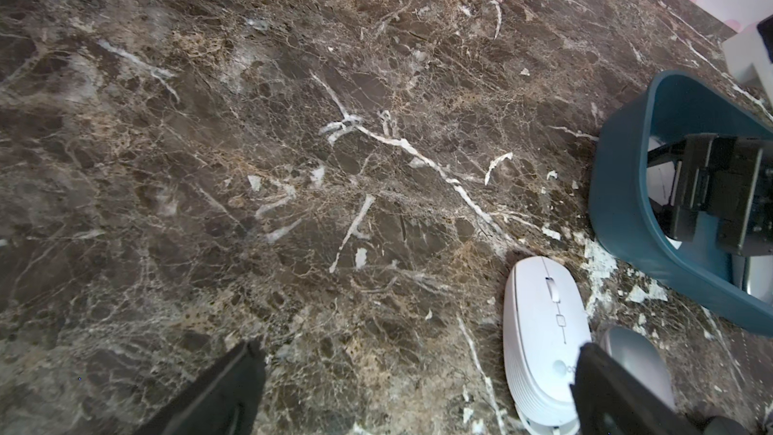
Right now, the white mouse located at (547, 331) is 6 in from the gripper tips.
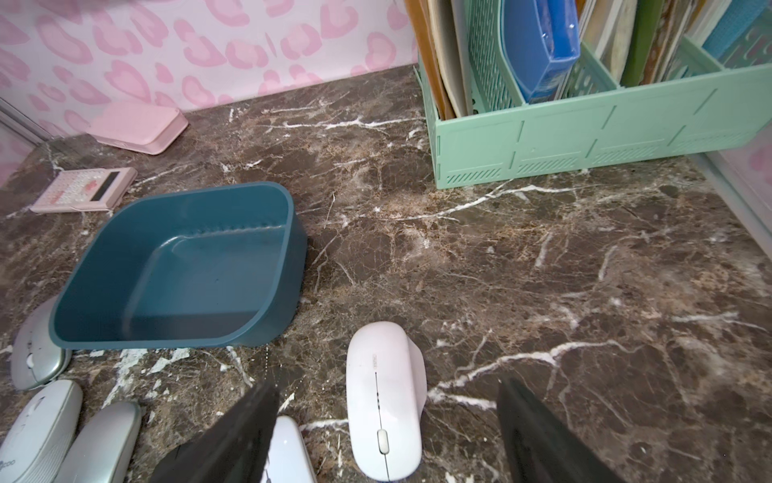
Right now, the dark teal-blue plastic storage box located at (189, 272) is 14 in from the gripper tips.
